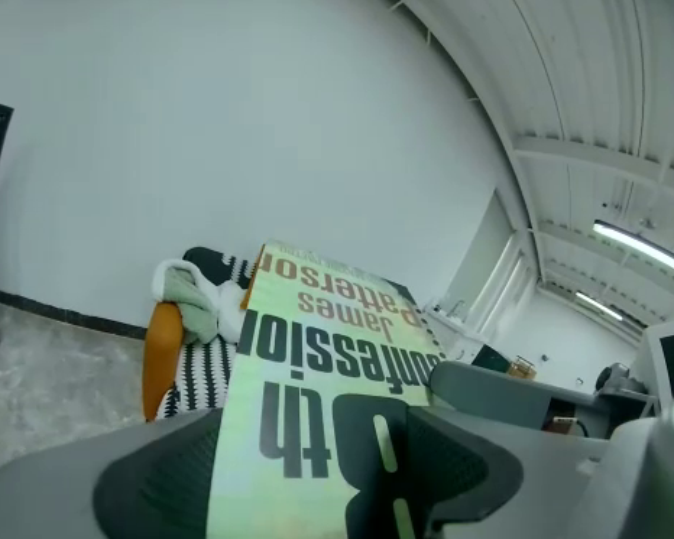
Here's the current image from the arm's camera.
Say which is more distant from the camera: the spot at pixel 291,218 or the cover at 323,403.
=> the spot at pixel 291,218
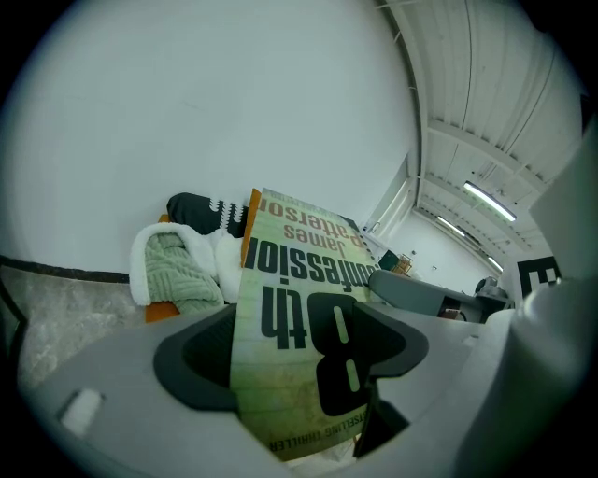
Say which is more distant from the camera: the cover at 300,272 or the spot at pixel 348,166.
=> the spot at pixel 348,166
